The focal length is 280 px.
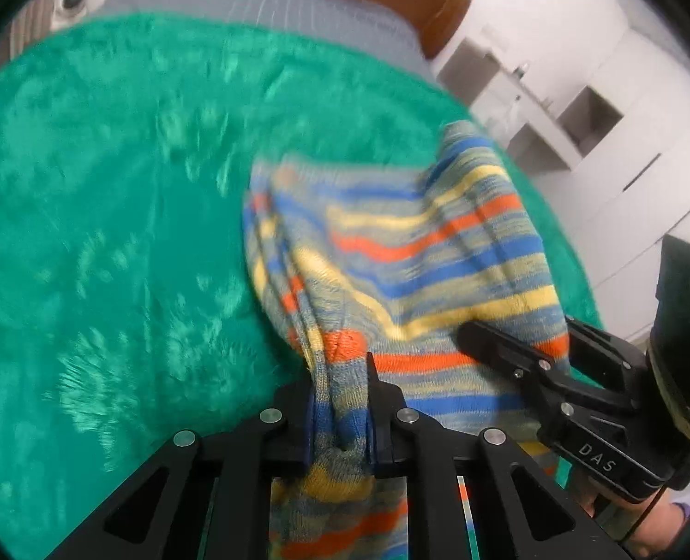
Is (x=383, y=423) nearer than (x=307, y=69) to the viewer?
Yes

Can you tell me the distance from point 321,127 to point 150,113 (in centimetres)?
17.6

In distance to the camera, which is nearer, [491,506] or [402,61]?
[491,506]

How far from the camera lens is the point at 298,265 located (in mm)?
127

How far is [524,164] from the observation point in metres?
2.032

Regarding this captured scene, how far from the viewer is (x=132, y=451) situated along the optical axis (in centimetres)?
8.0

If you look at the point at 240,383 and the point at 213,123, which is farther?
the point at 213,123

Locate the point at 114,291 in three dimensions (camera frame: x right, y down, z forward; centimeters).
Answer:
(-11.7, 0.5, 11.0)

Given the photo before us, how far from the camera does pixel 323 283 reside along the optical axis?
4.82 inches

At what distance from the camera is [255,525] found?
0.123ft

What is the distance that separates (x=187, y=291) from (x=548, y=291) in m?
0.177

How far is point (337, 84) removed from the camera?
38.0 centimetres

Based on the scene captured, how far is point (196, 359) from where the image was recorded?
117 mm

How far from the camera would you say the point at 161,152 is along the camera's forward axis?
0.166 meters

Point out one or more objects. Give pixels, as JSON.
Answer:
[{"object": "blurred striped knit", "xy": [413, 268]}]

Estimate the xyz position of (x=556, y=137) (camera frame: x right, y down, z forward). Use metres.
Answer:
(1.444, -0.982, 1.359)

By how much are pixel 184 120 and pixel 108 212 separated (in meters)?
0.119

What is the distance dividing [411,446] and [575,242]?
7.810ft
